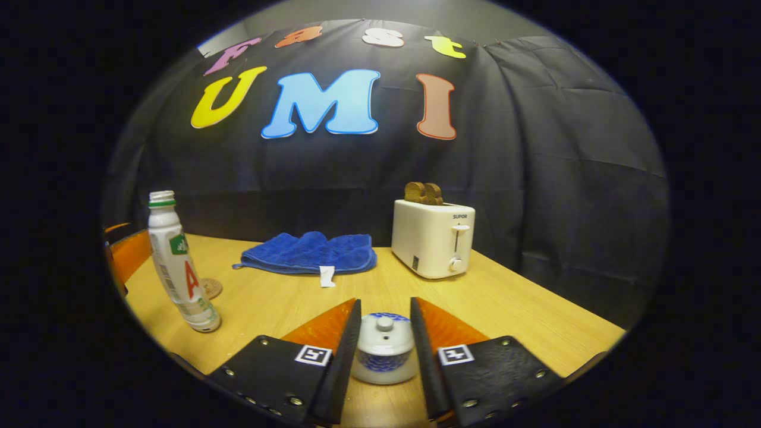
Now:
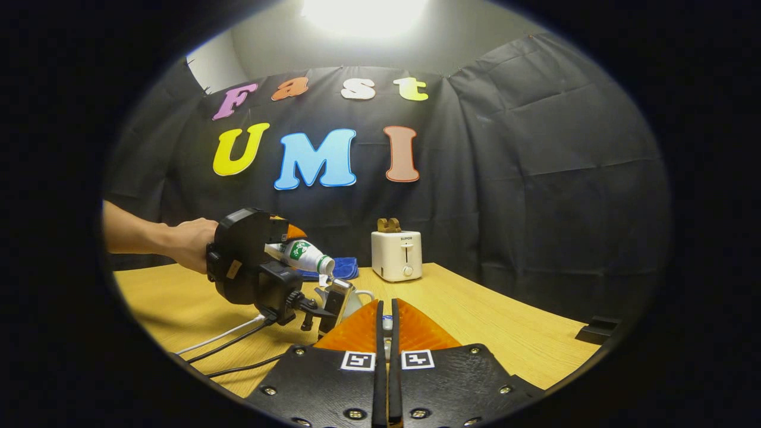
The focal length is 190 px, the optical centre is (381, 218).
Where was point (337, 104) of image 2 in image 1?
[356, 49]
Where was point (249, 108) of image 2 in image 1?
[246, 58]
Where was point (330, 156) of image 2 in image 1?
[343, 97]
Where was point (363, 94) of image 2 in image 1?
[389, 42]
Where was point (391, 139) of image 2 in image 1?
[425, 87]
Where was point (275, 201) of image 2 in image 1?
[261, 153]
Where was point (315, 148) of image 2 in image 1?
[323, 88]
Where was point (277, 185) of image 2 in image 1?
[265, 133]
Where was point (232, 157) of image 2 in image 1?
[214, 106]
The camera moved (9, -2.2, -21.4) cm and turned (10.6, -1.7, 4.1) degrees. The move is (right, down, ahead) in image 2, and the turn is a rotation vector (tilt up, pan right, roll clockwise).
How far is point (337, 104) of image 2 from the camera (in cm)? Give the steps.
Match in image 1: (356, 49)
Lens distortion: too large to triangulate
Depth ~ 82.8 cm
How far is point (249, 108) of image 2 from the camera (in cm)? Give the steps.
Match in image 1: (246, 58)
Lens distortion: too large to triangulate
Depth ~ 73.7 cm
